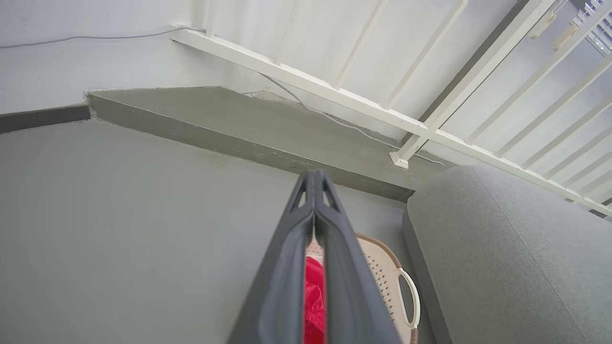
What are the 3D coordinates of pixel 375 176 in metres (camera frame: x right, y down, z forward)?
(0.247, 0.042, 0.822)

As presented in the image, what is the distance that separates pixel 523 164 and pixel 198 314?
4.439 feet

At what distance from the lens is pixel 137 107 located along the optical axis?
23.48 inches

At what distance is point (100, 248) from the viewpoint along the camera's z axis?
424 mm

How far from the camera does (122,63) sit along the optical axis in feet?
1.85

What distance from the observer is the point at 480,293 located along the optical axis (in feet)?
1.45

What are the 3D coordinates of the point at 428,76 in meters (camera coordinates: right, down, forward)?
(0.520, -0.374, 0.980)

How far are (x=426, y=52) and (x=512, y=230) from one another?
1.665 feet

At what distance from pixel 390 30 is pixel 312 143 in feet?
1.69

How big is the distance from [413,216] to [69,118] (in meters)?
0.95

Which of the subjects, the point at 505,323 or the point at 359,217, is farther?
the point at 359,217

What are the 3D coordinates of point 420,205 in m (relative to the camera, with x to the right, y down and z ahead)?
(0.330, 0.116, 0.664)

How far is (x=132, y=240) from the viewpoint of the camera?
17.91 inches

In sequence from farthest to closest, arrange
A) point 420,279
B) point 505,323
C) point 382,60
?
point 382,60, point 420,279, point 505,323

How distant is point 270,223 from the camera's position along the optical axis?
0.61 meters

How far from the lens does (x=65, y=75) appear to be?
0.49 m

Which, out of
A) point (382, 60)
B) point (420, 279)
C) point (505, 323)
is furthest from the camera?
point (382, 60)

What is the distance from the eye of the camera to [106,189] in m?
0.50

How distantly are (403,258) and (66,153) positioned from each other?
3.019ft

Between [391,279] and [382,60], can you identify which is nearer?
[391,279]

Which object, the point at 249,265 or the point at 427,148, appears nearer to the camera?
the point at 249,265

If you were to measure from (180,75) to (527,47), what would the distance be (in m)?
1.21

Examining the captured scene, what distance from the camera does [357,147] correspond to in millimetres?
908
